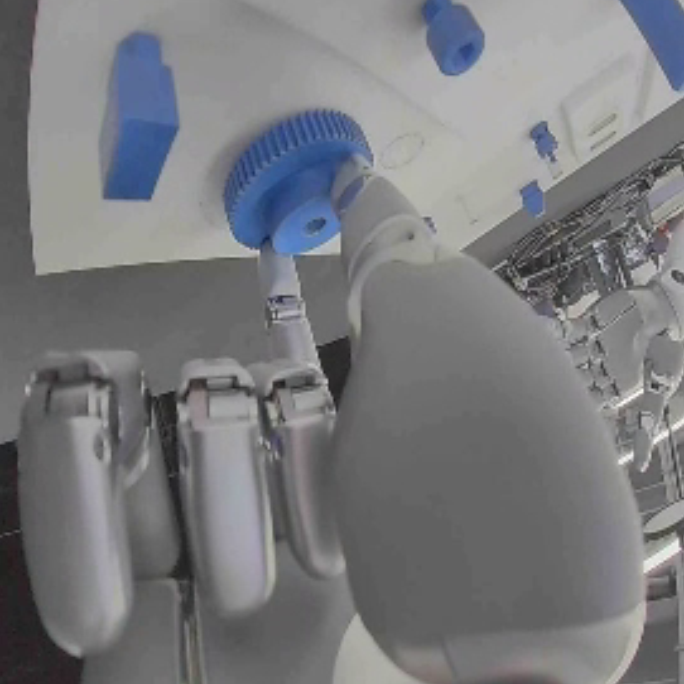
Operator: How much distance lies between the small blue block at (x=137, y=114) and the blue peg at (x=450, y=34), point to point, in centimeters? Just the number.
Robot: 6.8
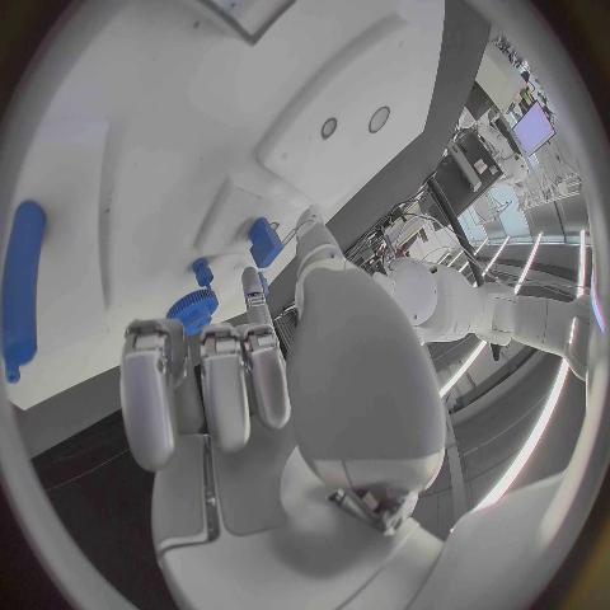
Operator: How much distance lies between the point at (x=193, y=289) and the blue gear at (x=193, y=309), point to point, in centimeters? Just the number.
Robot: 1.7
